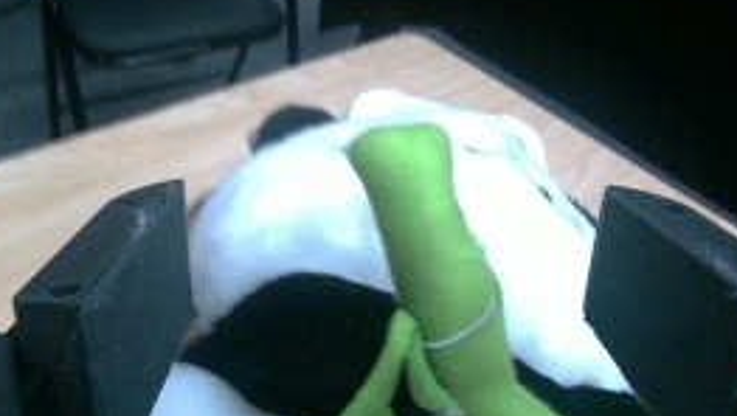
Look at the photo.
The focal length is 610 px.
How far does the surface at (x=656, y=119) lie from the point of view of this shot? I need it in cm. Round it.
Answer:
About 112 centimetres.
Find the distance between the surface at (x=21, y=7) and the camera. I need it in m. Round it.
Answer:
About 1.80 metres.
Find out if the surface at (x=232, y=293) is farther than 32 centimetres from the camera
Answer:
No.
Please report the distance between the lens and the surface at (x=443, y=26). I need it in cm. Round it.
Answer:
About 147 centimetres.
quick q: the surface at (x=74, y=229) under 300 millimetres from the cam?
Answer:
No.
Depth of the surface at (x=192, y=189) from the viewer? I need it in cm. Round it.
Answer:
About 44 centimetres.
